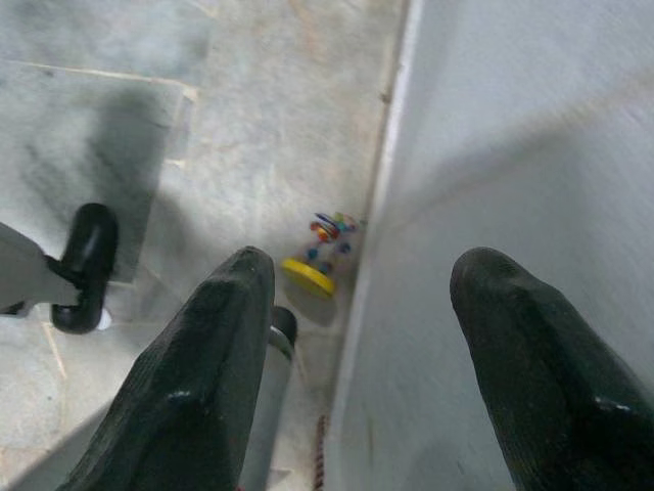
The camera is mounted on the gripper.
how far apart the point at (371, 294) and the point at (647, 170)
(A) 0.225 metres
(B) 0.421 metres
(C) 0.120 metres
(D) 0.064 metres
B
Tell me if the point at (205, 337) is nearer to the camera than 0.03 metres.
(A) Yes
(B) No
B
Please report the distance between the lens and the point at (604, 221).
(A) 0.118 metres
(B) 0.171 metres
A
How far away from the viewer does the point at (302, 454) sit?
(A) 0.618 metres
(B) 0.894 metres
A
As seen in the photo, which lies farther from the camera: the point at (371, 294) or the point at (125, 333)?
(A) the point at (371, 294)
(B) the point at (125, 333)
B
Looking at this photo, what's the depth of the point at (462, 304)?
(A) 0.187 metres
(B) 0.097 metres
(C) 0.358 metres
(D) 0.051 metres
B
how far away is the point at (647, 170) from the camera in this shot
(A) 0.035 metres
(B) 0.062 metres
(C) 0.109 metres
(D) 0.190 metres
C
